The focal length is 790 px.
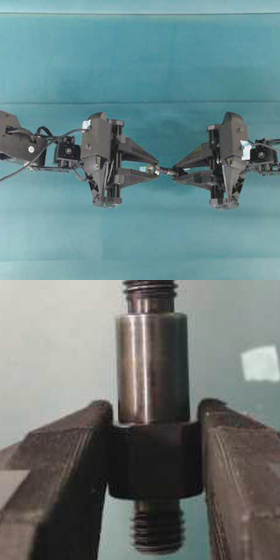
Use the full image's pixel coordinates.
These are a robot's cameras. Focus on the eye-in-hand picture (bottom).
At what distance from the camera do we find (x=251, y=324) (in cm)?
26.8

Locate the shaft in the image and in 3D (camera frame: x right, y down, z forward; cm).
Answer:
(150, 369), at (0.2, -1.0, 15.8)

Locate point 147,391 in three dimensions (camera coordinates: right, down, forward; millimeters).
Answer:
(2, -6, 157)

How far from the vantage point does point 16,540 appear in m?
0.08

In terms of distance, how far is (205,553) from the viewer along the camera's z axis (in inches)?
9.34

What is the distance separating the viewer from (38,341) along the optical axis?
0.918 ft

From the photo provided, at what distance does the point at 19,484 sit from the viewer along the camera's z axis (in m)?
0.10

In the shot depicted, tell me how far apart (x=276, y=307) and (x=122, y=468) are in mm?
133

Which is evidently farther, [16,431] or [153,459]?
[16,431]

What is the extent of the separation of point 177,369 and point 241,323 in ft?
0.38

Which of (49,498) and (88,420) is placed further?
(88,420)

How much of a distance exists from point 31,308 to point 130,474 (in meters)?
0.15

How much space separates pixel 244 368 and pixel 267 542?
0.19 m

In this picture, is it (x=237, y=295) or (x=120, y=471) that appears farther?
(x=237, y=295)

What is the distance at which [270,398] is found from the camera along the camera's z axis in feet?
0.84

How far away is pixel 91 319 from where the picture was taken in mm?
280

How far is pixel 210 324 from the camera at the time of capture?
271 millimetres

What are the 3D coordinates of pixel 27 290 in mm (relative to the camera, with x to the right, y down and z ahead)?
(-41, -47, 290)
